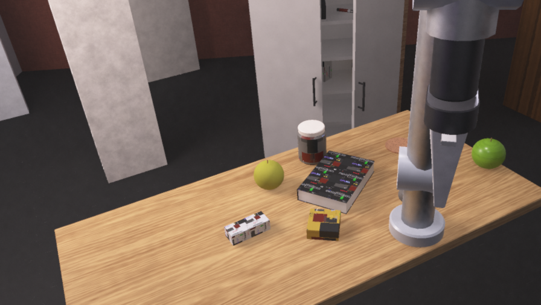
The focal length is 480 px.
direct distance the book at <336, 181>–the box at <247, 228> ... 0.9 feet
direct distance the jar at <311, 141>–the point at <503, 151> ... 1.6 feet
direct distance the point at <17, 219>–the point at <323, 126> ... 5.9 feet
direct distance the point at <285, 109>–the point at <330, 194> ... 4.2 feet
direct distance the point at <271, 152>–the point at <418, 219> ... 5.3 feet
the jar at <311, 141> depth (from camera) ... 4.3 feet
